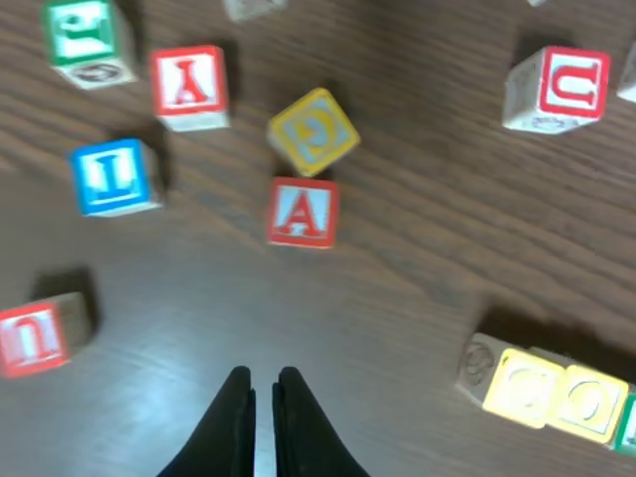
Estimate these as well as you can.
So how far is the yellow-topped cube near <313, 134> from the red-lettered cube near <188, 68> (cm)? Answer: 6.3 cm
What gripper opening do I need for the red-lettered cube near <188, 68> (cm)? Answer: 3.2 cm
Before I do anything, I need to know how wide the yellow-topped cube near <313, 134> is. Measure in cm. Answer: 3.2 cm
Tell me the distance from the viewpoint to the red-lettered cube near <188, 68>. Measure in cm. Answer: 19.2 cm
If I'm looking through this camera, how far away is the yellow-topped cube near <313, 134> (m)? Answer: 0.192 m
